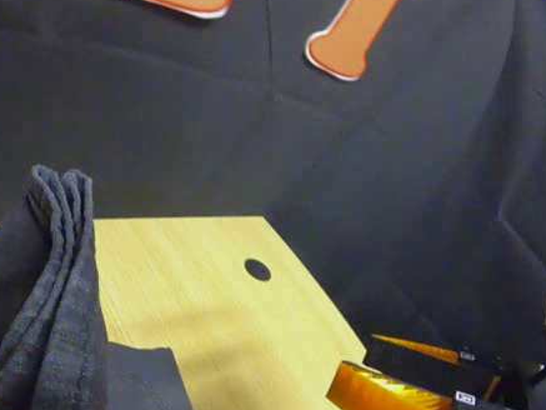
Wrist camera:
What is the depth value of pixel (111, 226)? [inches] 22.3 inches
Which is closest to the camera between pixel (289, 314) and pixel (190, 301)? Pixel (190, 301)
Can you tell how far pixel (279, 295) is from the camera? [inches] 26.8 inches
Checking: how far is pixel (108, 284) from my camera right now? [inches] 18.6 inches
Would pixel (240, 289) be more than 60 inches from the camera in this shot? No
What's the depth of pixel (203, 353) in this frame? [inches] 18.9 inches
